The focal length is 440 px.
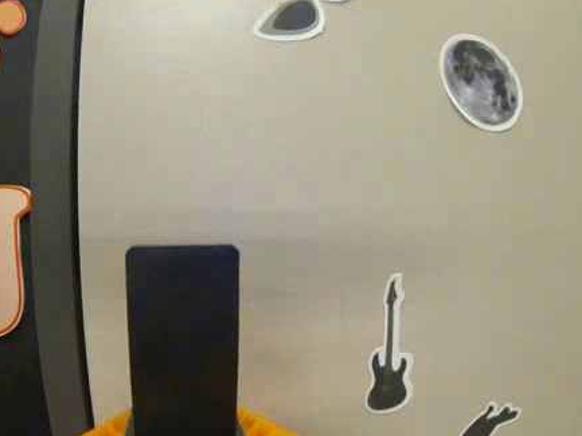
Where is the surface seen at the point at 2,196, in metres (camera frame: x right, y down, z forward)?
(-0.428, -0.041, 0.558)

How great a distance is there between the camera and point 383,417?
6.30 inches

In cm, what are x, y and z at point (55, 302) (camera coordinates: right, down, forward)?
(-7.9, 3.4, 13.2)

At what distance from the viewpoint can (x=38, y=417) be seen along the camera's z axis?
573 mm

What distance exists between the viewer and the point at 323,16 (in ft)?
0.51

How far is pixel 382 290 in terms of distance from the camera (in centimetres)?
15.7

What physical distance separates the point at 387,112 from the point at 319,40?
1.56 inches

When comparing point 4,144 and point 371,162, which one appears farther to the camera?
point 4,144

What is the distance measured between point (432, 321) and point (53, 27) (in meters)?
0.19

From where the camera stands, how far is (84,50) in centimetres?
13.5

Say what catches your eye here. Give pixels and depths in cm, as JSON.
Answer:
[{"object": "guitar", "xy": [390, 349], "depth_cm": 15.8}, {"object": "moon", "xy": [480, 82], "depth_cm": 17.1}, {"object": "shoe cabinet door", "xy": [356, 187], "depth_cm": 15.5}]

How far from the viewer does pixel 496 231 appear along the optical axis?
6.61 inches

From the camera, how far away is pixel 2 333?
56.0cm

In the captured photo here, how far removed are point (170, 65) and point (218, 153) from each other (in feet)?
0.13

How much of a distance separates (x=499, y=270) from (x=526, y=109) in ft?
0.27

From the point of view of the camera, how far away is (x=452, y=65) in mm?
168

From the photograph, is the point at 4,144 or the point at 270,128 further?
the point at 4,144
